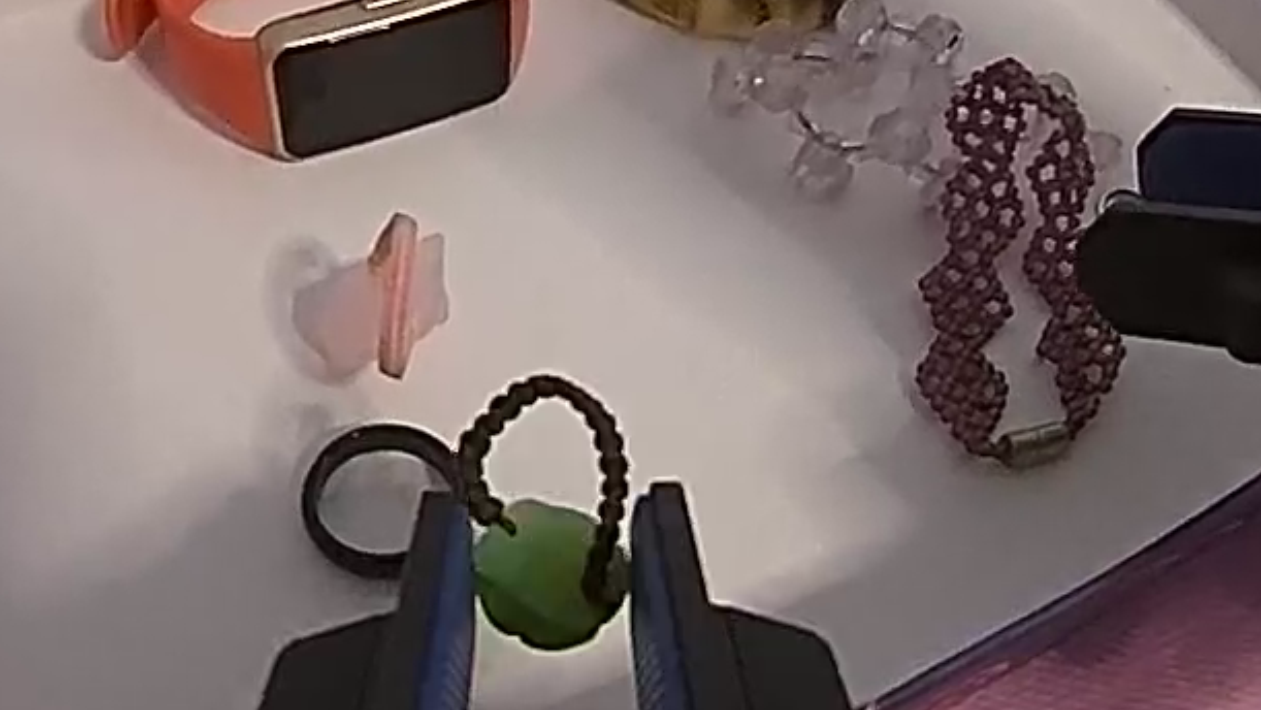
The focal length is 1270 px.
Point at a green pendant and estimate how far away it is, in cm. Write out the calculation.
Pixel: (537, 601)
Edges: (543, 648), (552, 504)
Apparent span = √((552 - 543)² + (648 - 504)²) = 144 px
Physical span ≈ 1.5 cm
Distance from the camera = focal length × physical span / apparent span = 1270 × 1.5 / 144 = 13.2 cm
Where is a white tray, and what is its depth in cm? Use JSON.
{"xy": [11, 405], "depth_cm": 17.1}
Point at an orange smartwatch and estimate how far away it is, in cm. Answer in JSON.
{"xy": [424, 52], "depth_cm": 20.3}
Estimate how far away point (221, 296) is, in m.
0.187
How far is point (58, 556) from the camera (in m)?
0.155
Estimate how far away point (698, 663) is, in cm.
9.2
